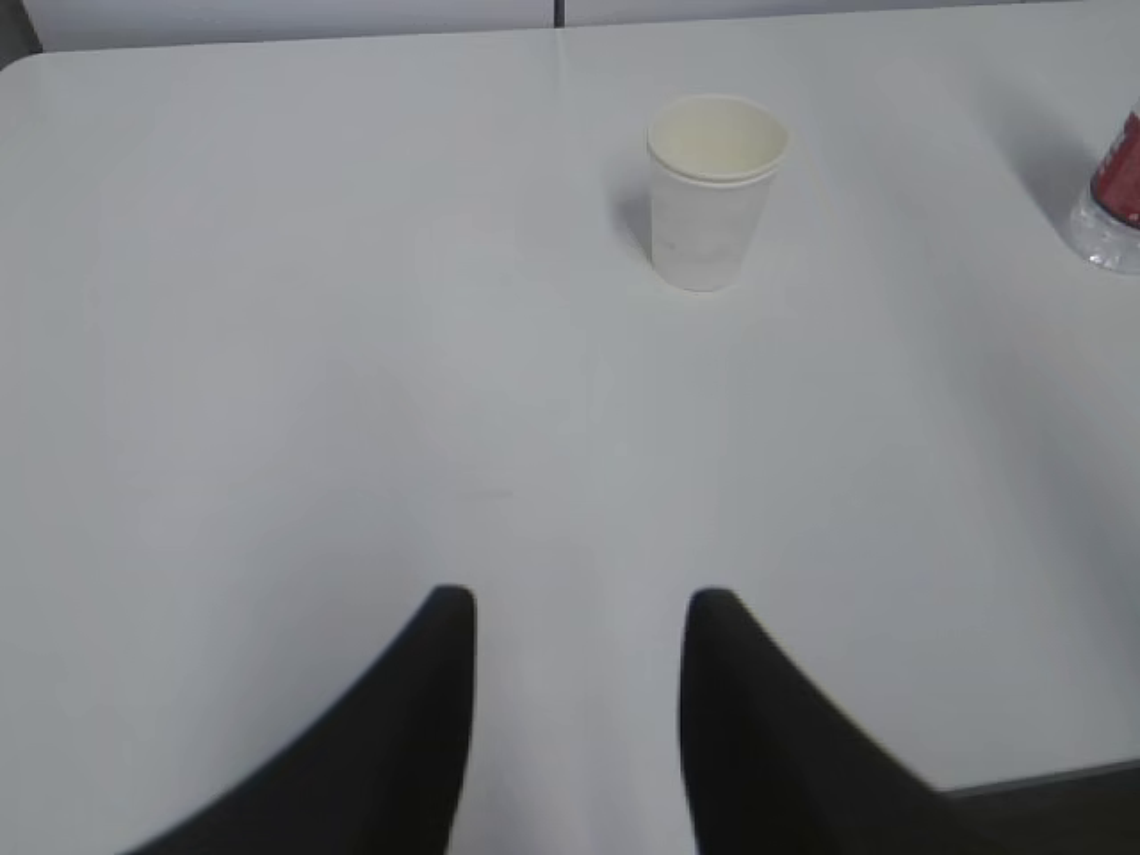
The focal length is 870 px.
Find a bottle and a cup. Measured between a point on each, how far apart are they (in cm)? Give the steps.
Bottle: pixel (1107, 214), depth: about 49.3 cm
Cup: pixel (718, 146), depth: about 47.5 cm
Offset in the image plane: about 22.1 cm
Depth offset = 49.3 - 47.5 = 1.8 cm
Straight-line distance = sqrt(offset in the image plane^2 + depth offset^2) = sqrt(22.1^2 + 1.8^2) = 22.2 cm
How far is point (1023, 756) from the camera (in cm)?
33.8
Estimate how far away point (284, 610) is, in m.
0.380
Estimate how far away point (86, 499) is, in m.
0.416
